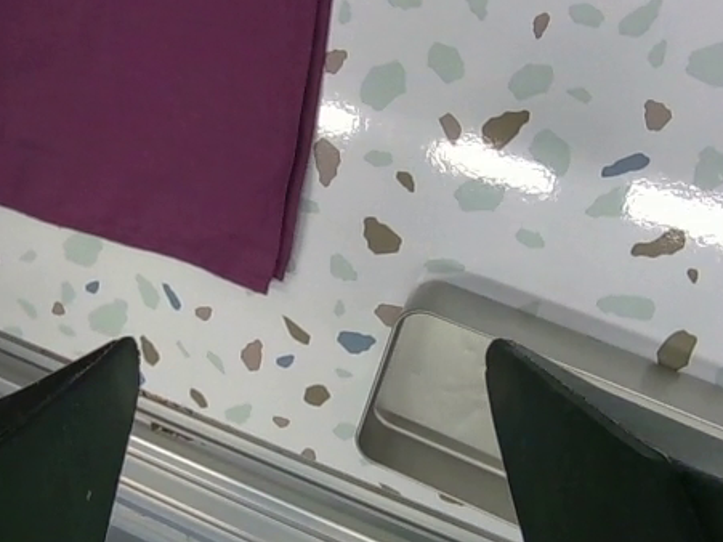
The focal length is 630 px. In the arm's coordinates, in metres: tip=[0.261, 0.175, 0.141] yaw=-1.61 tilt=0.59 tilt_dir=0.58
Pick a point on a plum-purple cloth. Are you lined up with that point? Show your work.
Plum-purple cloth: pixel (103, 72)
Spot straight below the gripper: (429, 200)
Gap right in the image ~ -0.154 m
Gap up in the image ~ 0.047 m
Image right, in the arm's axes = (cos(yaw), sin(yaw)) = (cos(-1.61), sin(-1.61)) = (-0.039, -0.999)
Image up, in the arm's axes = (-sin(yaw), cos(yaw)) = (0.999, -0.039)
Move = gap right * image right + gap up * image up = -0.154 * (-0.039, -0.999) + 0.047 * (0.999, -0.039) = (0.053, 0.152) m
Goal = tip + move = (0.261, 0.175) + (0.053, 0.152) = (0.314, 0.327) m
Length of the move = sqrt(0.053**2 + 0.152**2) = 0.161 m
Lined up (within 0.02 m)? 0.161 >= 0.02, so no
